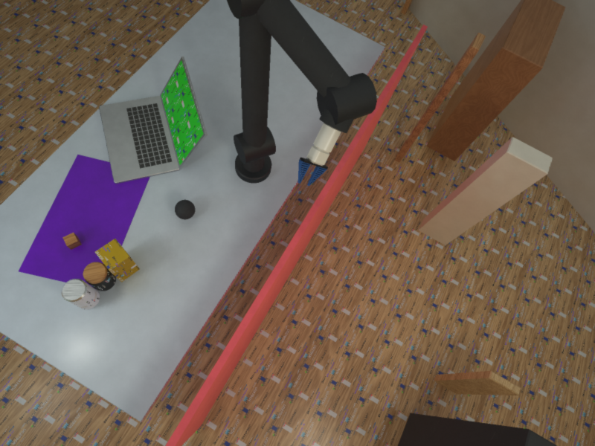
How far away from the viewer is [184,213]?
4.297 ft

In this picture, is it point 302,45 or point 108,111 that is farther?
point 108,111

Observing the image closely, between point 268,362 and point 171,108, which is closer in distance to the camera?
point 171,108

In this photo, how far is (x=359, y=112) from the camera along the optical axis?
95.9 centimetres

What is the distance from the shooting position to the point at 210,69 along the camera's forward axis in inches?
63.85

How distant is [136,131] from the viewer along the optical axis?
144.8 centimetres

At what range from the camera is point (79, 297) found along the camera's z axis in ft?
3.614

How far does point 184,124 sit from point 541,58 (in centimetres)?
160.9

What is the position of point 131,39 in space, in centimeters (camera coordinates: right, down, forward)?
(-106.2, -117.1, 254.6)

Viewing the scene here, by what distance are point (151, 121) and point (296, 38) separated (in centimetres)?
81.0

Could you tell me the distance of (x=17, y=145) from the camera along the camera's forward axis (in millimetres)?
2165

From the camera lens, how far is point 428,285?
2.176 m

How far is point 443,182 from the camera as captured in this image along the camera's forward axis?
8.036 ft

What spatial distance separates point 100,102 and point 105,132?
109.2 cm

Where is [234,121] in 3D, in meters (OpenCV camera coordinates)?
(-0.243, -0.393, 1.541)

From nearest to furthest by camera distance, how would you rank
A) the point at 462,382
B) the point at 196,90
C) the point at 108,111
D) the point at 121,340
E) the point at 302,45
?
the point at 302,45
the point at 121,340
the point at 108,111
the point at 196,90
the point at 462,382

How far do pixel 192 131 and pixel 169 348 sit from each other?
0.704m
